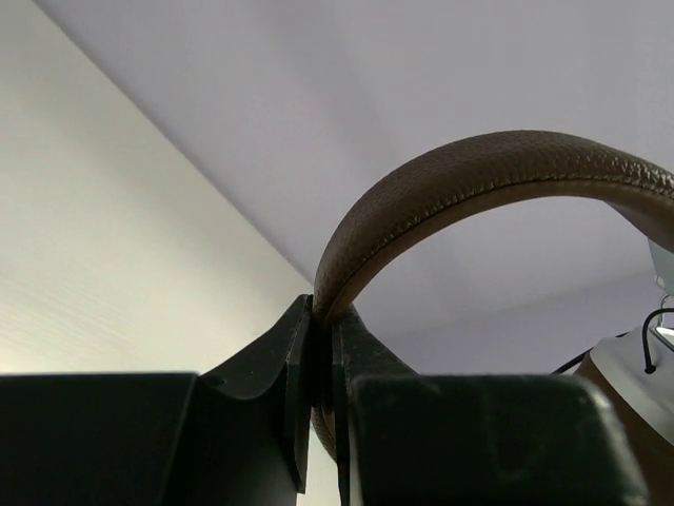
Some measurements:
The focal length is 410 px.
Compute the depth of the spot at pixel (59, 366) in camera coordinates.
35.1 centimeters
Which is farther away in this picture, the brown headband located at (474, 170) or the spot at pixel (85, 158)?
the spot at pixel (85, 158)
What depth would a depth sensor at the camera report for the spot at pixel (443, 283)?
87.2 centimeters
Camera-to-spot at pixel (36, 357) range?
33.7 centimeters
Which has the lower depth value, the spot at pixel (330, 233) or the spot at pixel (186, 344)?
the spot at pixel (186, 344)
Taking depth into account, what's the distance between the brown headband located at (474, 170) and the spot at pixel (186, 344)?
46.1 centimeters
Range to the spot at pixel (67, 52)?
46.3 centimeters
